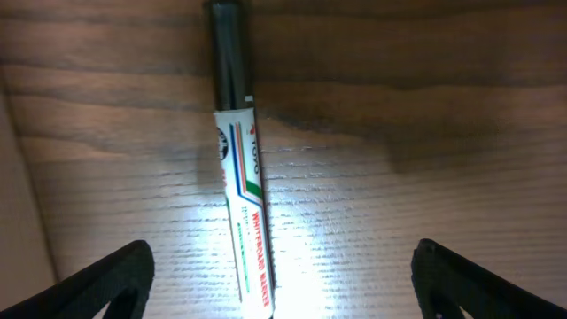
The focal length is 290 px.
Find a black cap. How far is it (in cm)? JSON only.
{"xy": [235, 56], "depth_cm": 10.8}
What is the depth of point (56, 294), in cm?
6.0
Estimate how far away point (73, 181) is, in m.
0.129
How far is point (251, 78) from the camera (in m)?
0.114
